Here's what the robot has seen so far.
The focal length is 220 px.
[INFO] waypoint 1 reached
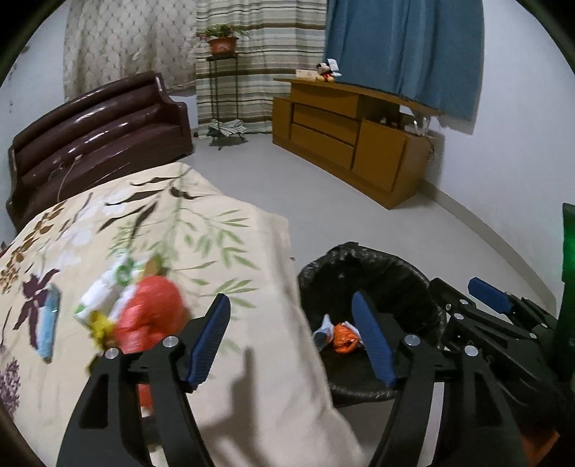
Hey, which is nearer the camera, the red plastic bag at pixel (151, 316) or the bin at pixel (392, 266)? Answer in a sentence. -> Of the red plastic bag at pixel (151, 316) and the bin at pixel (392, 266), the one in front from the camera's view is the red plastic bag.
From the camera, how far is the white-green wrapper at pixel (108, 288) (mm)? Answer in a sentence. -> In this image, the depth of the white-green wrapper at pixel (108, 288) is roughly 141 mm.
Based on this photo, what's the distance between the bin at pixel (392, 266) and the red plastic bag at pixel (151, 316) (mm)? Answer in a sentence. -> distance from the bin at pixel (392, 266) to the red plastic bag at pixel (151, 316) is roughly 350 mm
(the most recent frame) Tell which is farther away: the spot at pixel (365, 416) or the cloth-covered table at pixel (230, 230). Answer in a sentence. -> Of the spot at pixel (365, 416) and the cloth-covered table at pixel (230, 230), the more distant from the viewpoint is the spot at pixel (365, 416).
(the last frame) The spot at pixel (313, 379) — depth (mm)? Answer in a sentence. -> The spot at pixel (313, 379) lies at roughly 138 mm from the camera.
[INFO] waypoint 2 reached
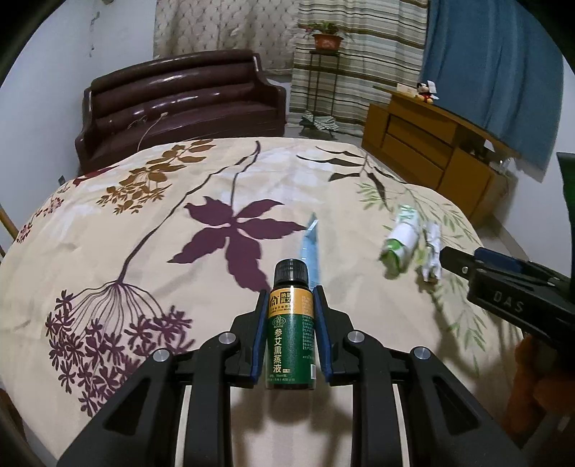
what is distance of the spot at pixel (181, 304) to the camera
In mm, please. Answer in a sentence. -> In camera coordinates, the spot at pixel (181, 304) has a depth of 148 mm.
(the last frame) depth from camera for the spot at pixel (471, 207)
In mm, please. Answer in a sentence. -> The camera is separated from the spot at pixel (471, 207) by 1053 mm.
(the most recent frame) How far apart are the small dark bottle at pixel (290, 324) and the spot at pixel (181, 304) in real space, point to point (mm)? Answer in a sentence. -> The small dark bottle at pixel (290, 324) and the spot at pixel (181, 304) are 98 mm apart.
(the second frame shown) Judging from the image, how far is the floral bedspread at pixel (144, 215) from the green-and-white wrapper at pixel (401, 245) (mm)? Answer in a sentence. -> The distance from the floral bedspread at pixel (144, 215) to the green-and-white wrapper at pixel (401, 245) is 273 mm.
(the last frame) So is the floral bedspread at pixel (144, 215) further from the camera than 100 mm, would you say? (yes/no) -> yes
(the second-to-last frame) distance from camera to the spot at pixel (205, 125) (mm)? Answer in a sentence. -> The spot at pixel (205, 125) lies at roughly 2097 mm from the camera.
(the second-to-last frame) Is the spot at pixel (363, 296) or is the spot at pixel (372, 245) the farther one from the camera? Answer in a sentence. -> Checking the spot at pixel (363, 296) against the spot at pixel (372, 245), the farther from the camera turns out to be the spot at pixel (372, 245).
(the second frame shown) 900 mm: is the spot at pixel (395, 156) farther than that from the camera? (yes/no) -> yes
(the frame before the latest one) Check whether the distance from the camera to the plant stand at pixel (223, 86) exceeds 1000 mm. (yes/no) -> yes
